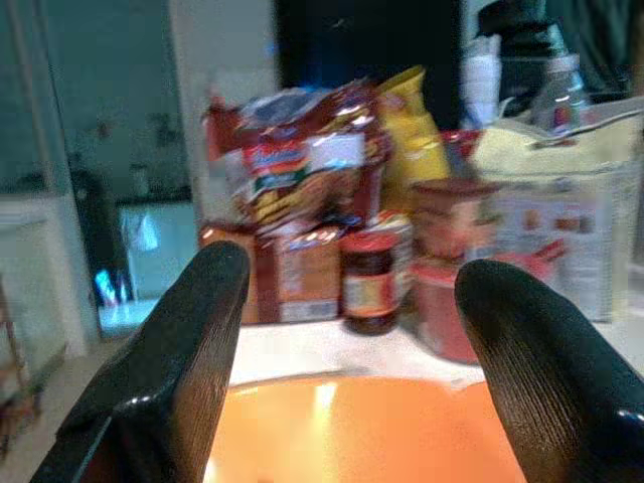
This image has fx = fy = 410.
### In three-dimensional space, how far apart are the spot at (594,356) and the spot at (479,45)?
Around 72.8 centimeters

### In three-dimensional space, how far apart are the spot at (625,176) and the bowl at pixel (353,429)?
Around 37.6 centimeters

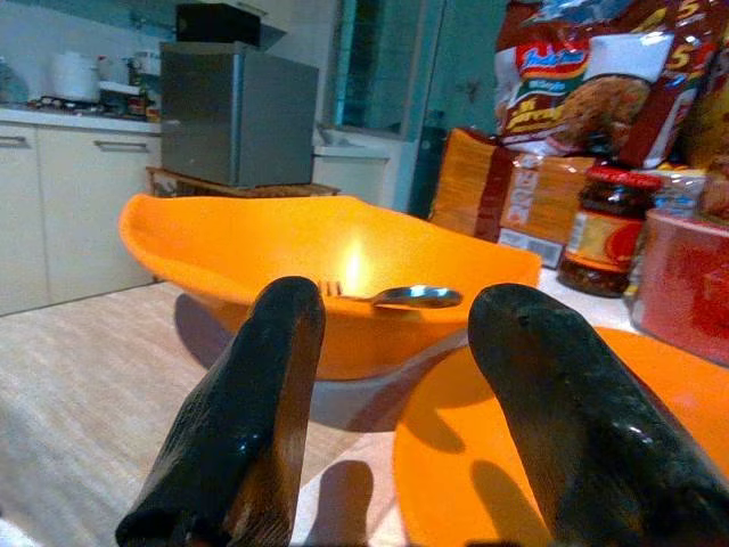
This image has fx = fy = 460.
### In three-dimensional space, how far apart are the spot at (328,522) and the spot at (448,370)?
Around 8.7 centimeters

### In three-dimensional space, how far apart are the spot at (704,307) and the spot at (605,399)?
Around 30.4 centimeters

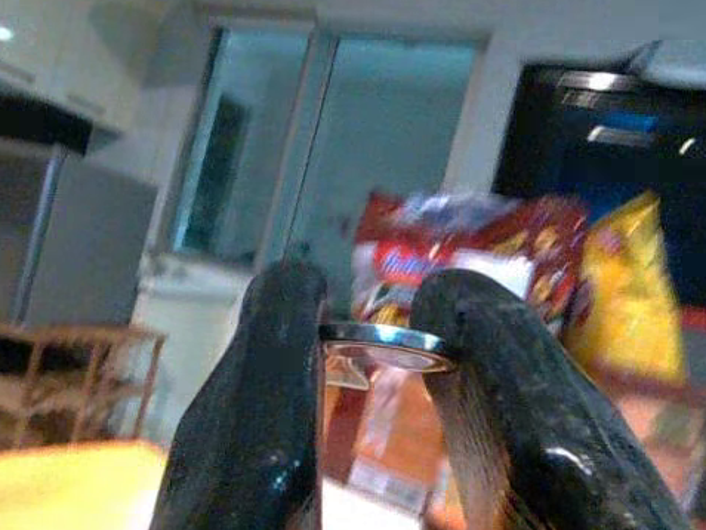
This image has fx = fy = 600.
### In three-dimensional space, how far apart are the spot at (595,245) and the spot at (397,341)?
Around 46.2 centimeters

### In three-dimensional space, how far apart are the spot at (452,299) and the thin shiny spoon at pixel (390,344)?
Around 1.3 centimeters

